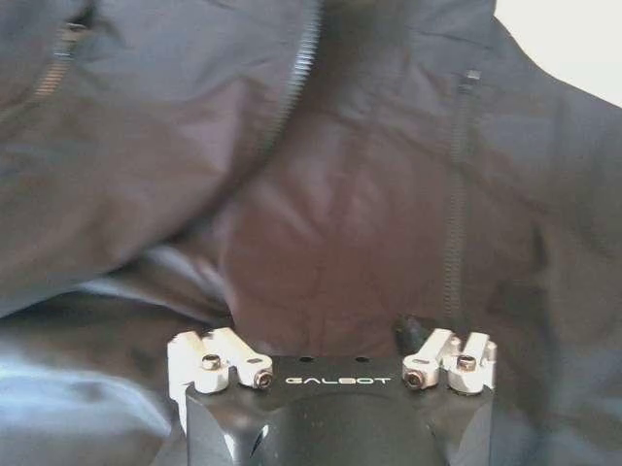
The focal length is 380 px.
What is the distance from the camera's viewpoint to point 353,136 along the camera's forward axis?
27.7cm

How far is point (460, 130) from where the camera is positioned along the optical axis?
0.953 ft

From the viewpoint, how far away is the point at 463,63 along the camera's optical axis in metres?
0.32

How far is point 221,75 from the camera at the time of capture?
0.27 metres

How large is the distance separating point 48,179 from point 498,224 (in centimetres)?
28.6

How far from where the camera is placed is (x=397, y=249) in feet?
0.80

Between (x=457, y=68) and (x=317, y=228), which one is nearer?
(x=317, y=228)

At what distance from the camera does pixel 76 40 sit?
276 mm

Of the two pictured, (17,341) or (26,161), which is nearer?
(17,341)

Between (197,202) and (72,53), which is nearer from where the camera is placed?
(197,202)

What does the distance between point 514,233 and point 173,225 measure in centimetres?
22.6

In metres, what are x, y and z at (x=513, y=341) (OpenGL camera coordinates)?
(0.125, -0.064, -0.229)

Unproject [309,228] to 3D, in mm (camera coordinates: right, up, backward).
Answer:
(2, 4, -240)

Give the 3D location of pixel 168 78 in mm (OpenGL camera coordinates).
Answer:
(-98, 111, -267)

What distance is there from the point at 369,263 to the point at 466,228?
7.5cm

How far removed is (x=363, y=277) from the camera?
23.3cm

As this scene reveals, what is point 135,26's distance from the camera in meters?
0.28

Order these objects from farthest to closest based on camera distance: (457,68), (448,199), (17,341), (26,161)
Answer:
(457,68), (448,199), (26,161), (17,341)

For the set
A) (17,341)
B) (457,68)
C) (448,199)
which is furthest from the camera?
(457,68)

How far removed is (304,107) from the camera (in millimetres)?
283

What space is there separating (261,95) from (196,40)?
0.208ft

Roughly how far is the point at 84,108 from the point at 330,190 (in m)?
0.17

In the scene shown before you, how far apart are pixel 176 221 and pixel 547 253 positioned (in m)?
0.24
